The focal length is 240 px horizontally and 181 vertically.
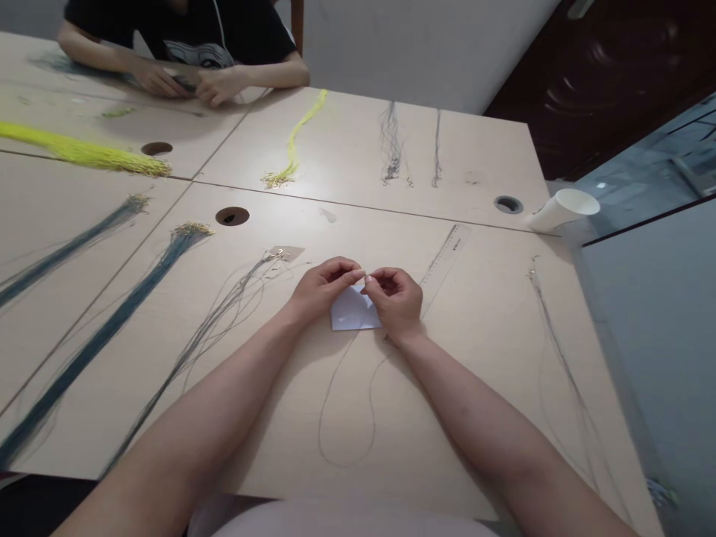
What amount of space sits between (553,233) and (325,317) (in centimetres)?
48.1

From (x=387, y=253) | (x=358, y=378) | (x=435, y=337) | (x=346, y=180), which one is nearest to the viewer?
(x=358, y=378)

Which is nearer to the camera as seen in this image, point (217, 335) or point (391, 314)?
point (391, 314)

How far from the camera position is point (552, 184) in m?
1.726

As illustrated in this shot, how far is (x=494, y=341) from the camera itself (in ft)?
1.122

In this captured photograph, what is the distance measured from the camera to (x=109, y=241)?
13.88 inches

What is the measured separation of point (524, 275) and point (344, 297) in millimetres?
313

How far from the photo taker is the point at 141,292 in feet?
1.048

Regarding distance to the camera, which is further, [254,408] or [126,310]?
[126,310]

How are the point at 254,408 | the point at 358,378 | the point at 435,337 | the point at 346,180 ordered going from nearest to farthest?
the point at 254,408 < the point at 358,378 < the point at 435,337 < the point at 346,180

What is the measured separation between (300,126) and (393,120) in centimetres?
23.5

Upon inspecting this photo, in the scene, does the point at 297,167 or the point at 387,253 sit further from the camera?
the point at 297,167

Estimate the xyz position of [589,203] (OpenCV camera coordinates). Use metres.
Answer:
(0.385, -0.142, 0.393)

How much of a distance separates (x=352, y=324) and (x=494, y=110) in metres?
1.844

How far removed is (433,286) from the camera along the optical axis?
37.0 centimetres

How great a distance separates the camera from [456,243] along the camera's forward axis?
42.1cm

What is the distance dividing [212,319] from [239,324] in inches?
1.45

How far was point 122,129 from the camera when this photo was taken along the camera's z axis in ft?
1.504

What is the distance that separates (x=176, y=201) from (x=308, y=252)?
25.8 centimetres

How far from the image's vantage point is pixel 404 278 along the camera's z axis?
289 mm

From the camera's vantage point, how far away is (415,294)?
0.283m

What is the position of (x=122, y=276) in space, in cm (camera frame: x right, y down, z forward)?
(-33.0, 1.5, 32.8)

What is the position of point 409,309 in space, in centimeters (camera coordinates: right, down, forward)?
(6.1, 6.5, 27.9)
